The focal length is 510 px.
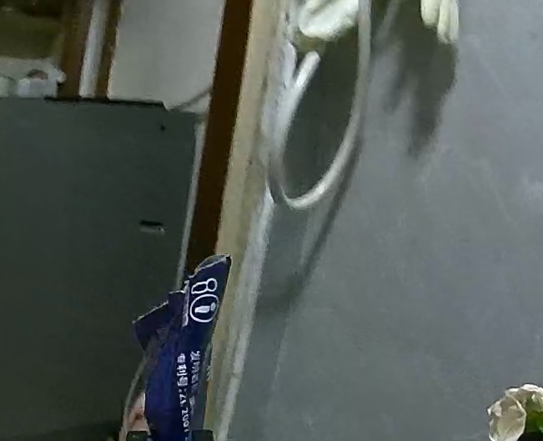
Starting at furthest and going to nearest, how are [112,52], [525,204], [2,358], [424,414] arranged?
[112,52]
[2,358]
[424,414]
[525,204]

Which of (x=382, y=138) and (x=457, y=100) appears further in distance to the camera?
(x=382, y=138)

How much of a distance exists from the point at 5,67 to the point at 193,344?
191.7 cm

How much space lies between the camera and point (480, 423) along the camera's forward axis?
62.7 centimetres

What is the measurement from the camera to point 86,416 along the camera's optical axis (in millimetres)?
1102

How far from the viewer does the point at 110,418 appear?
1147 millimetres

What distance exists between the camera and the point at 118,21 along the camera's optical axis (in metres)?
1.70

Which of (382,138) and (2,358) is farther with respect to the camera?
(2,358)

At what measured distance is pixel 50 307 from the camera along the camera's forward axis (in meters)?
1.00

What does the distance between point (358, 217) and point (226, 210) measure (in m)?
0.22

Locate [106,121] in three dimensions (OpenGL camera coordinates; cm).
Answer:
(-34.0, 21.9, -103.6)

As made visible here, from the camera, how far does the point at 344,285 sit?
84.2 cm

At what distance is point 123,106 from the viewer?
3.489 feet

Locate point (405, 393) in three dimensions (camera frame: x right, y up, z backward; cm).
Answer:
(21.1, -24.9, -72.7)

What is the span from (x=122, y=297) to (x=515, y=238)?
2.774 feet

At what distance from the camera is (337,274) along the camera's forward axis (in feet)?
2.81

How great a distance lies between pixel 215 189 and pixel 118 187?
306 mm

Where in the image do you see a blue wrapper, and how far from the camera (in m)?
[179,337], 0.114 m
